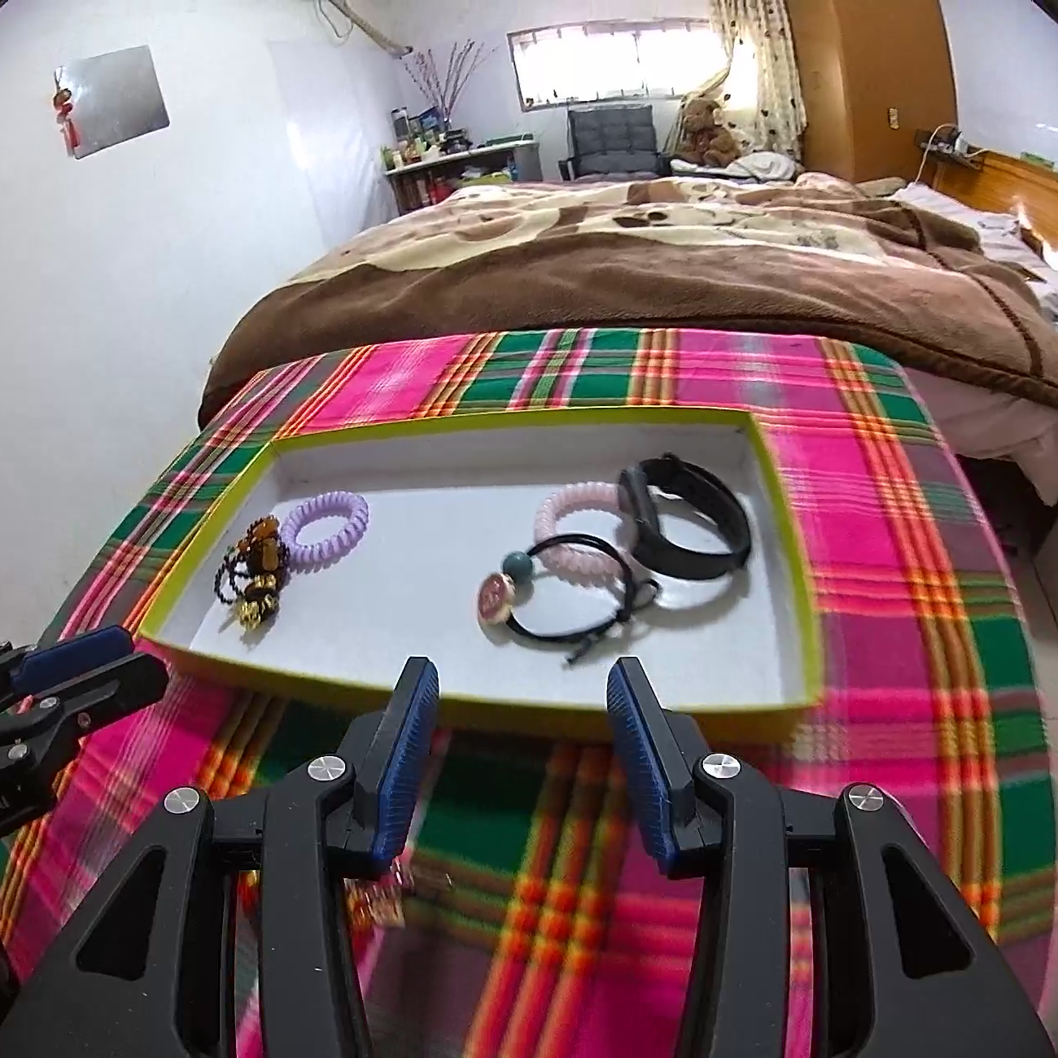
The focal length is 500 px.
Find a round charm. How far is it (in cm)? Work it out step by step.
Position in the image: (497, 589)
Edge pixels: (496, 573), (496, 623)
Size in the image = 623 − 573 = 50 px
True size ≈ 2.0 cm
Distance = focal length × true size / size in the image = 500 × 2.0 / 50 = 20.0 cm
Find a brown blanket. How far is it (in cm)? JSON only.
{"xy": [814, 255], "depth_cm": 65.7}
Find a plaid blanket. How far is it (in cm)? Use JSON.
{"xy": [556, 946], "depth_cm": 11.3}
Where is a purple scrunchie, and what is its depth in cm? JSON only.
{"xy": [308, 556], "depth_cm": 23.7}
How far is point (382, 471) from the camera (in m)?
0.278
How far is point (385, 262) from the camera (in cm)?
79.6
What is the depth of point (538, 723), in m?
0.149
